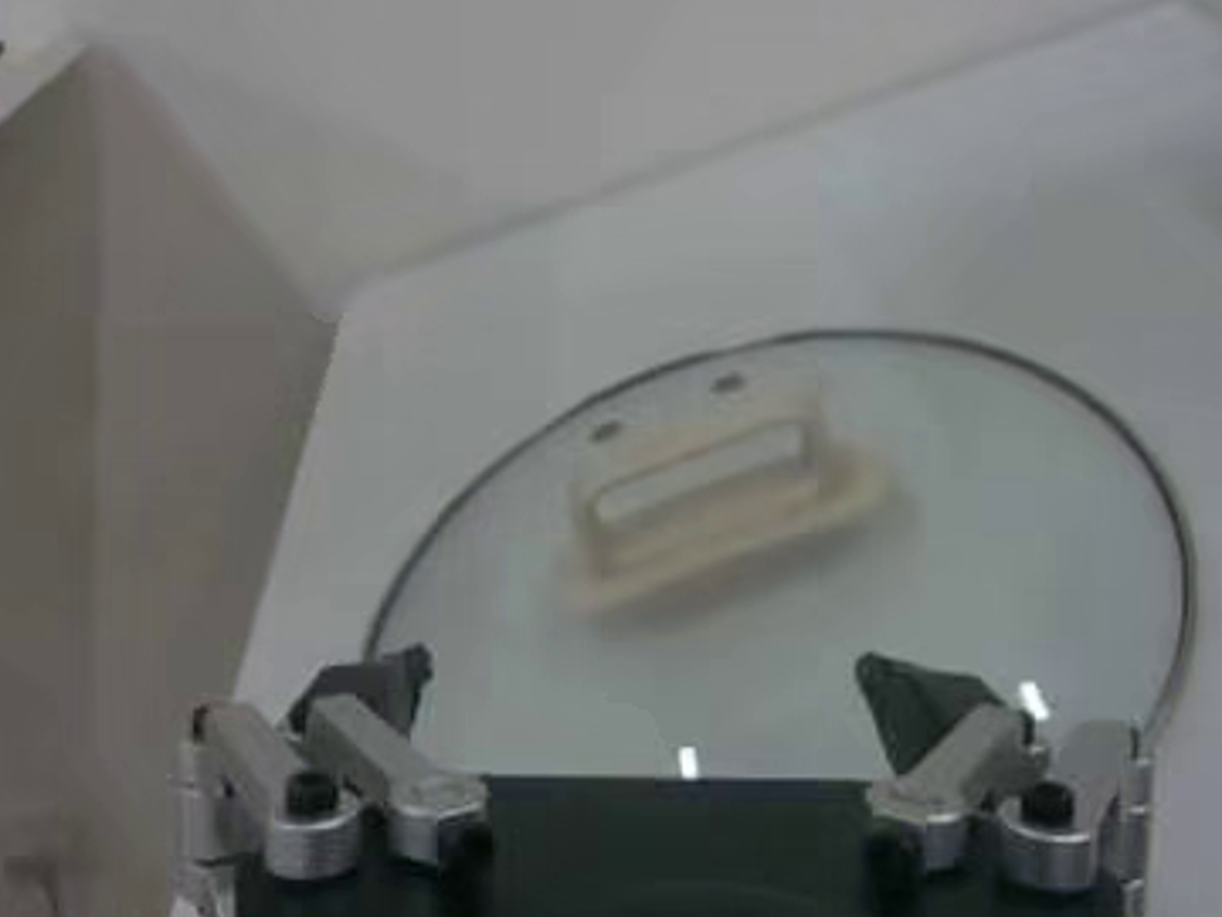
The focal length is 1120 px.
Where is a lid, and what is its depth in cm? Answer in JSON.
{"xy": [816, 500], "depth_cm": 35.6}
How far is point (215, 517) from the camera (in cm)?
81.2
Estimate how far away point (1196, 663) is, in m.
0.306
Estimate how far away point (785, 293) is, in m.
0.528
